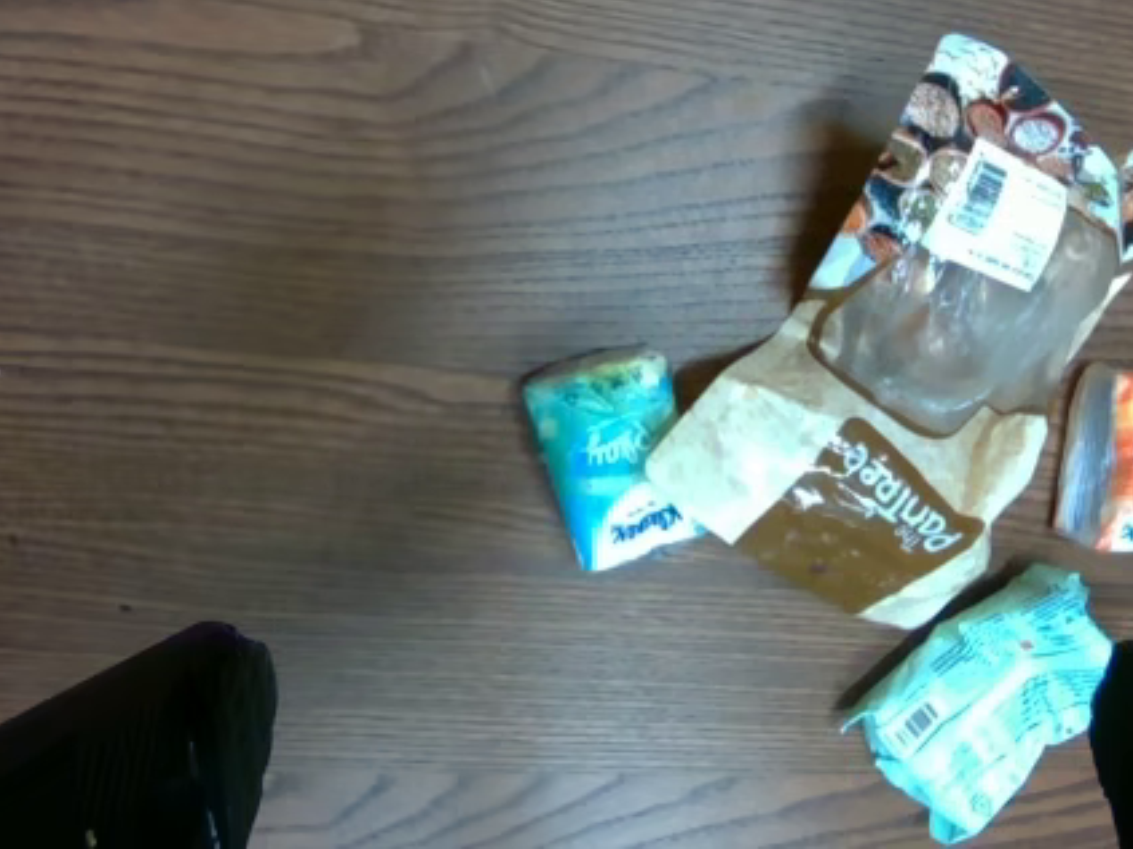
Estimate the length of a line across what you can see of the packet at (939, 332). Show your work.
Physical size ≈ 18.9 cm
Endpoints: (776, 572), (1080, 128)
Size in the image = √((1080 − 776)² + (572 − 128)²) = 538 px
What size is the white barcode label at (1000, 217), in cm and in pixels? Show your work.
Physical size ≈ 3.9 cm
Endpoints: (975, 269), (1028, 164)
Size in the image = √((1028 − 975)² + (269 − 164)²) = 118 px
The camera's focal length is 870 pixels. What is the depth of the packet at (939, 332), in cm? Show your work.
Depth = focal length × physical size ÷ size in the image = 870 × 18.9 ÷ 538 = 30.6 cm
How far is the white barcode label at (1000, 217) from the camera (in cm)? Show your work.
Depth = focal length × physical size ÷ size in the image = 870 × 3.9 ÷ 118 = 28.8 cm
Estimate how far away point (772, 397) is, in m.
0.31
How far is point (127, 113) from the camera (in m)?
0.30
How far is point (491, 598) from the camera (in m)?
0.34
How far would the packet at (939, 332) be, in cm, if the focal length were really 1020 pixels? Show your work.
Depth = focal length × physical size ÷ size in the image = 1020 × 18.9 ÷ 538 = 35.8 cm
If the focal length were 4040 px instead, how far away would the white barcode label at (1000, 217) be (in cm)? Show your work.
Depth = focal length × physical size ÷ size in the image = 4040 × 3.9 ÷ 118 = 133.5 cm
